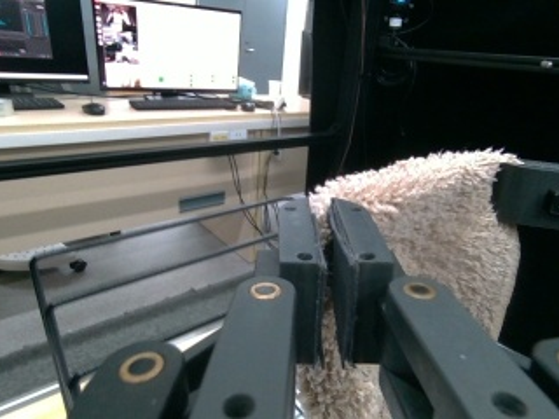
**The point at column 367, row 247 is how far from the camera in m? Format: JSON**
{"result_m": 0.08}

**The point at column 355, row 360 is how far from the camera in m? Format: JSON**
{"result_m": 0.08}

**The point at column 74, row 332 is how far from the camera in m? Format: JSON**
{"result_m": 1.36}

